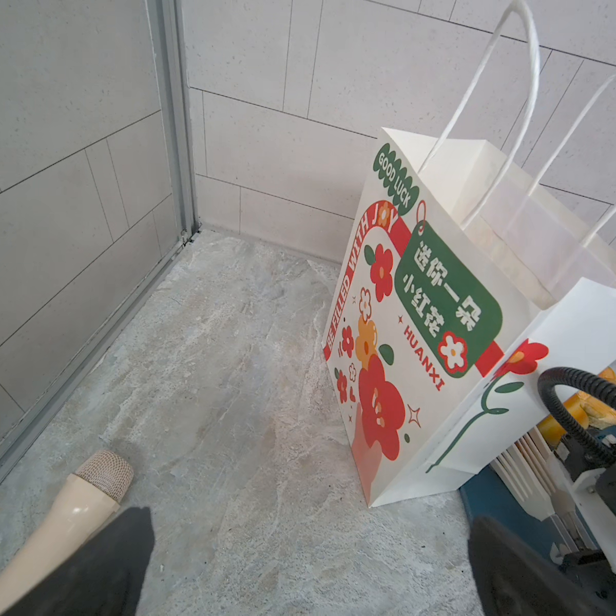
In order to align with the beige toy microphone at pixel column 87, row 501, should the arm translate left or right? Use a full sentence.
With respect to the fingers, the beige toy microphone at pixel column 87, row 501 is located on the left.
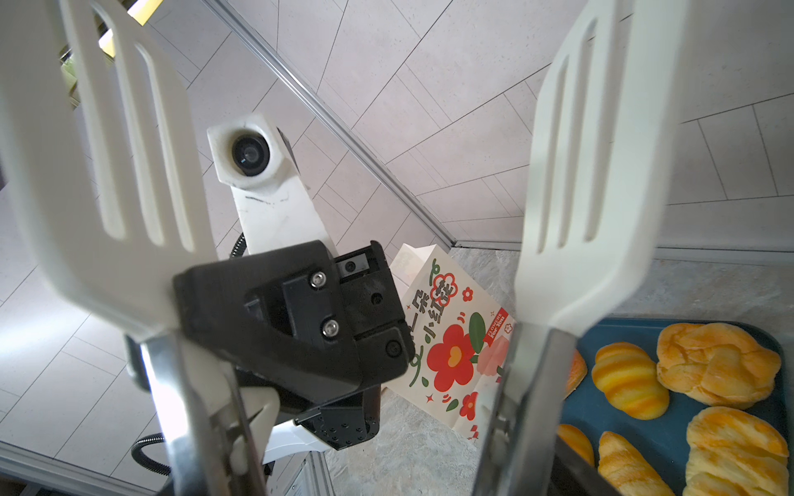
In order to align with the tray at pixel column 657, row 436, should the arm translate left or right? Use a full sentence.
With respect to the fingers, the tray at pixel column 657, row 436 is located on the right.
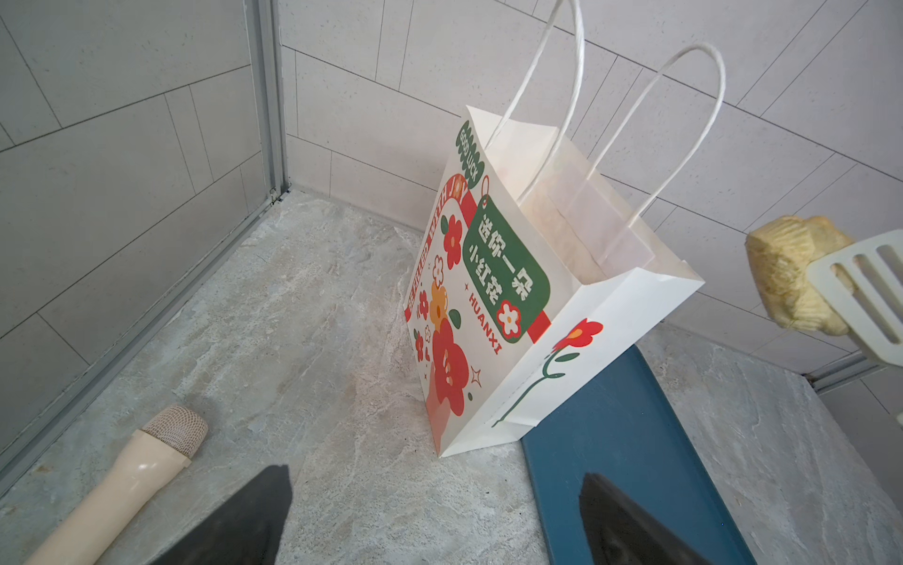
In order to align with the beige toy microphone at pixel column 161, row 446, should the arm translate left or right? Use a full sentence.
With respect to the fingers, the beige toy microphone at pixel column 161, row 446 is located on the left.
